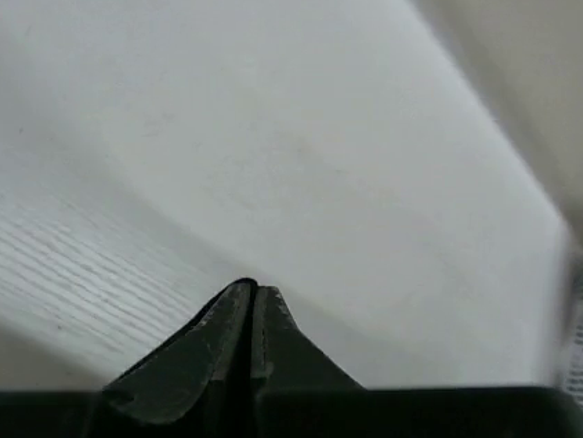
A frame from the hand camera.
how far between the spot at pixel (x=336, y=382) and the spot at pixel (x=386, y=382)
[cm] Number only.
39.6
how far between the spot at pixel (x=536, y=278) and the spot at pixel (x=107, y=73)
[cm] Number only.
57.2
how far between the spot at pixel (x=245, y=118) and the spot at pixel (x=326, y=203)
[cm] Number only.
9.6
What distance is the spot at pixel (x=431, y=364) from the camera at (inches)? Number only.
19.8
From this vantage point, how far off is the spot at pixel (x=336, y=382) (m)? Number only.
0.083
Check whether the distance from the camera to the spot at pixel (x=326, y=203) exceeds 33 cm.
yes
